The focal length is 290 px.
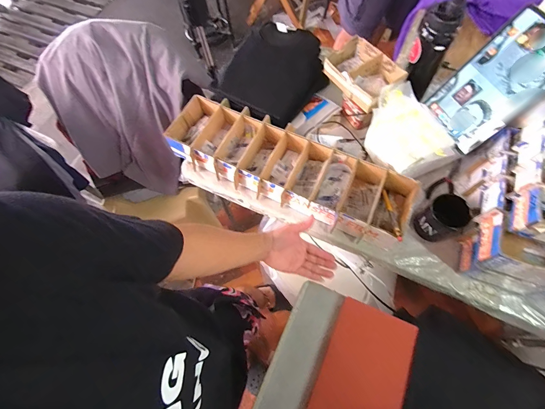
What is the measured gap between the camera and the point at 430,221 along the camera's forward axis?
0.626 metres

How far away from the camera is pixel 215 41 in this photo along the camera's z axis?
75.23 inches

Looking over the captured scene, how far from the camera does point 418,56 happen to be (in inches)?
26.90

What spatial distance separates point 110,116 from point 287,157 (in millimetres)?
674

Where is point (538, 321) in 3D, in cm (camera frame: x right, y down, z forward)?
(55.6, 24.4, 59.5)

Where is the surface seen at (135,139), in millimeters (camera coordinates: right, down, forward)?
(-500, -235, 1039)

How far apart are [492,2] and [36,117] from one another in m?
2.466

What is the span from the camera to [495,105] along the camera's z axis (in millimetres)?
591

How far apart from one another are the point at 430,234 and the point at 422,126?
24.7cm

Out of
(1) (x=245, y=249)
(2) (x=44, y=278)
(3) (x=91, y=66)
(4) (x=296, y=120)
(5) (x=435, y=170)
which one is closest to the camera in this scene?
(2) (x=44, y=278)

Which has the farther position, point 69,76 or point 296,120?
point 69,76

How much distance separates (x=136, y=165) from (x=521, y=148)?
112.7 cm

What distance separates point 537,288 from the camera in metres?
0.560

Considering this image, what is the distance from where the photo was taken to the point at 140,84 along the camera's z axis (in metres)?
0.941

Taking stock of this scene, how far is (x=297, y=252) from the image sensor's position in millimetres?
616

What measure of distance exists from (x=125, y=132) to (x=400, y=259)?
3.213ft

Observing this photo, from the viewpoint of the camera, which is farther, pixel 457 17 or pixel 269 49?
pixel 269 49

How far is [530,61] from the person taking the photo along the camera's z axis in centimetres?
54.2

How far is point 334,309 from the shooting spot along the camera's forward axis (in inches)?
20.25

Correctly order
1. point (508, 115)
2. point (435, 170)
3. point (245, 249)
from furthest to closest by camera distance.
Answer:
point (435, 170) > point (508, 115) > point (245, 249)

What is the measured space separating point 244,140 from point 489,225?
59.3 cm

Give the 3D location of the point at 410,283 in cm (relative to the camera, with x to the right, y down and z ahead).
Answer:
(60.4, 34.4, 125.0)

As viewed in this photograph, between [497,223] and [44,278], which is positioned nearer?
[44,278]
